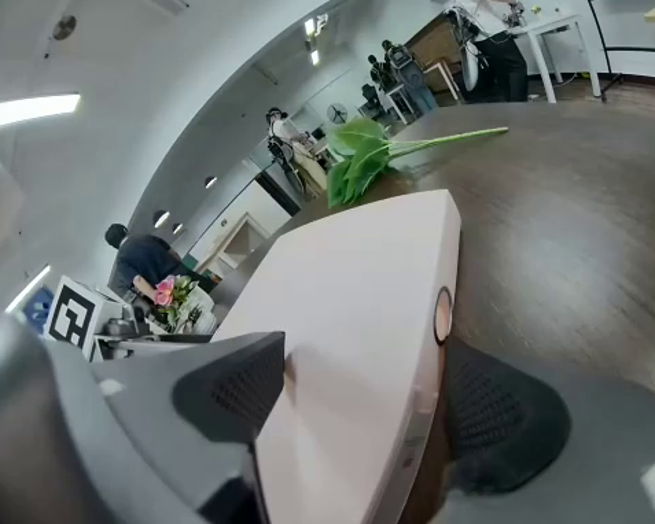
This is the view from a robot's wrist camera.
Nearer to camera: the point at [260, 390], or the point at [305, 181]?
[A] the point at [305, 181]
[B] the point at [260, 390]
B
Give me the depth of the point at [370, 317].
[A] 4.7 centimeters
[B] 9.1 centimeters
B
depth of the point at [205, 240]
[A] 91.7 centimeters
[B] 137.2 centimeters
[C] 307.2 centimeters
[D] 205.3 centimeters
C
Tell me which of the point at [441, 170] and the point at [342, 290] sits nearer to the lens.
[A] the point at [342, 290]
[B] the point at [441, 170]
A
What distance separates the point at [485, 283] from the camera?
[A] 10.3 centimeters
[B] 15.2 centimeters
A
Distance from the point at [485, 283] to the point at [370, 317]?
[A] 5.0 centimeters
[B] 7.6 centimeters
B
